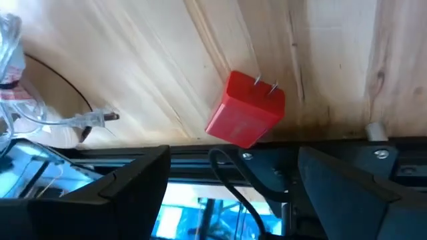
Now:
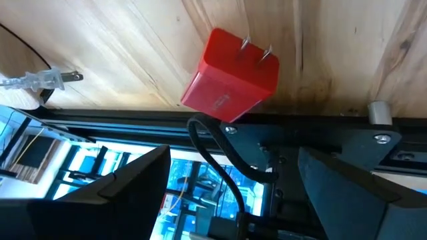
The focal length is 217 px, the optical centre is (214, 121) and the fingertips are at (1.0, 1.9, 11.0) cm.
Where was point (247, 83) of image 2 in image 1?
[260, 110]
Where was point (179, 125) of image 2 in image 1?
[199, 157]
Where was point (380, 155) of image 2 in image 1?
[385, 172]
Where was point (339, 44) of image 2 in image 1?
[330, 77]
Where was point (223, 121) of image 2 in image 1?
[241, 147]
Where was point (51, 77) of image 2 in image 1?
[95, 117]
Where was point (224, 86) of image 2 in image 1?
[242, 114]
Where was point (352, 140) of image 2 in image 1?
[356, 158]
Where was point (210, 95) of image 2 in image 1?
[230, 122]
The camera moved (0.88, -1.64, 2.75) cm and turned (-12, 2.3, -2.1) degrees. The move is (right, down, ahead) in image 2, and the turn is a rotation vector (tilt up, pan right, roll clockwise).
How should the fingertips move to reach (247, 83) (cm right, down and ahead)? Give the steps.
Same point in image 1: (260, 110)
Lens distortion: small
With the camera's turn undone = (260, 110) rotated by (12, -2.3, 2.1) degrees = (254, 65)
Parallax in y = 65 - 83 = -18 px
Pixels from centre = 65 - 121 = -56 px
Depth = (focal length * move down - pixels from centre * move ahead) / parallax = (217 * (-1.64) - (-56) * 2.75) / (-18) = (-355.88 - (-154)) / (-18) = -201.88 / (-18) = 11.2 cm
Right of the camera = (x - centre x) * depth / focal length = (247 - 214) * 11.2 / 217 = 1.7 cm
Down from the camera = (y - centre y) * depth / focal length = (83 - 121) * 11.2 / 217 = -2.0 cm
Offset = (right, down, depth) - fingertips = (1.7, -2.0, 11.2) - (1.0, 1.9, 11.0) = (0.7, -3.9, 0.2) cm
Would closing now pinch that exact spot? no
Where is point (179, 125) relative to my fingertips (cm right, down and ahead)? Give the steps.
Same point in image 1: (199, 157)
Lens distortion: small
With the camera's turn undone = (199, 157) rotated by (12, -2.3, 2.1) degrees = (190, 111)
Parallax in y = 111 - 125 = -14 px
Pixels from centre = 111 - 121 = -10 px
Depth = (focal length * move down - pixels from centre * move ahead) / parallax = (217 * (-1.64) - (-10) * 2.75) / (-14) = (-355.88 - (-27.5)) / (-14) = -328.38 / (-14) = 23.5 cm
Right of the camera = (x - centre x) * depth / focal length = (179 - 214) * 23.5 / 217 = -3.8 cm
Down from the camera = (y - centre y) * depth / focal length = (125 - 121) * 23.5 / 217 = 0.4 cm
Offset = (right, down, depth) - fingertips = (-3.8, 0.4, 23.5) - (1.0, 1.9, 11.0) = (-4.8, -1.5, 12.5) cm
Would closing now pinch that exact spot? no
